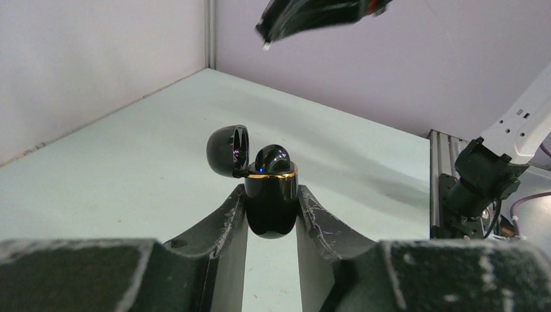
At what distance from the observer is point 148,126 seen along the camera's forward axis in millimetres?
620

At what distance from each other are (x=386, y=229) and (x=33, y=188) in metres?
0.587

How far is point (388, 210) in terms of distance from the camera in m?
0.516

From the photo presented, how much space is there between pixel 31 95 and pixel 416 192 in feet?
2.465

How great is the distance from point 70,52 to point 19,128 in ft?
0.547

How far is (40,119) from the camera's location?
52.6 centimetres

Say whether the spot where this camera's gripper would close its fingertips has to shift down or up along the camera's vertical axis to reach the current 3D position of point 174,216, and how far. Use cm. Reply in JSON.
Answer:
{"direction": "down", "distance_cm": 7.7}

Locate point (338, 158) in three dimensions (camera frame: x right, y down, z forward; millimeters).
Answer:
(136, 6, 621)

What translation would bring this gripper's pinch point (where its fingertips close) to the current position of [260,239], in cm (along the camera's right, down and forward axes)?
(-2.5, 10.9, 28.1)

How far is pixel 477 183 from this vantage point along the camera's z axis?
1.486 ft

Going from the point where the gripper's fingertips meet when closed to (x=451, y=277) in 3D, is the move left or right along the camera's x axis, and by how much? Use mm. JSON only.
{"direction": "right", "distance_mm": 21}

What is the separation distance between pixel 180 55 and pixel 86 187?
1.609 feet

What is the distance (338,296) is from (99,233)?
1.457ft

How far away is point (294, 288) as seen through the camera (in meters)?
0.376

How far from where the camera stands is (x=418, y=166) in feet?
2.097

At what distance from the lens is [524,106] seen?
39.8cm

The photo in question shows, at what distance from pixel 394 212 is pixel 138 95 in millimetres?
663

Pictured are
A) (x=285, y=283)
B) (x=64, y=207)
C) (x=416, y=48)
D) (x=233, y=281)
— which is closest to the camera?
(x=233, y=281)

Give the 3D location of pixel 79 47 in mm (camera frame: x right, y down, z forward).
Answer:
(-389, -214, 543)

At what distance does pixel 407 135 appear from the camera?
2.439 feet

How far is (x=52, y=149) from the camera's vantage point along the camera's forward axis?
1.712 ft

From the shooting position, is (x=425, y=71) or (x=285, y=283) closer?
(x=285, y=283)

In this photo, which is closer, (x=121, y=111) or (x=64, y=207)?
(x=64, y=207)

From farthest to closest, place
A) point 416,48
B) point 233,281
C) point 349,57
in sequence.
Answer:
point 349,57, point 416,48, point 233,281

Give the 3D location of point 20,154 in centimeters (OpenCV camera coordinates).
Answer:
(-47.2, -0.3, 50.9)

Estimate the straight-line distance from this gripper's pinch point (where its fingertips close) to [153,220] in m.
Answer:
0.348
